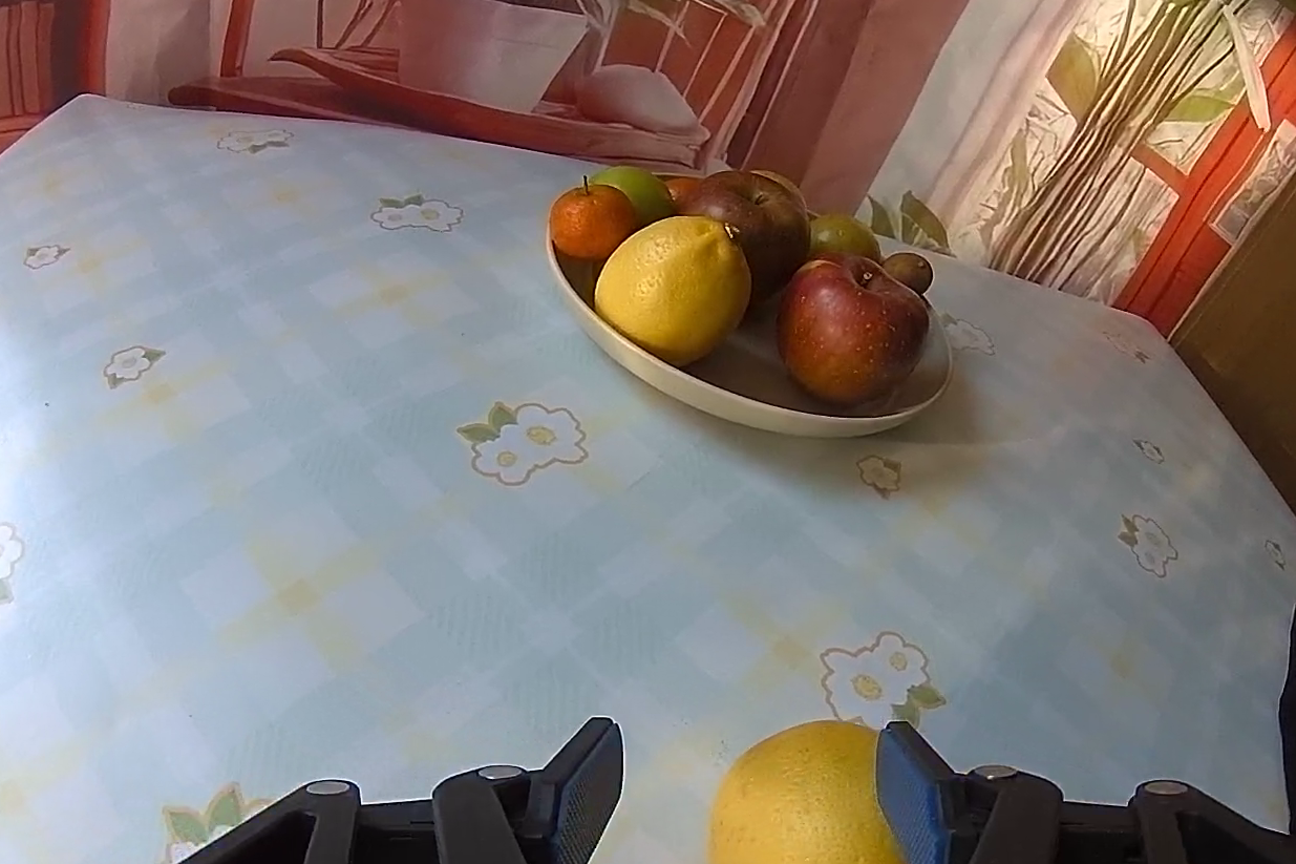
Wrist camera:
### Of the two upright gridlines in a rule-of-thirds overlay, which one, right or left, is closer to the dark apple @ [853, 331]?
Right

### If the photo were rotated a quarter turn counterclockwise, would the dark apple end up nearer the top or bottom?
Top

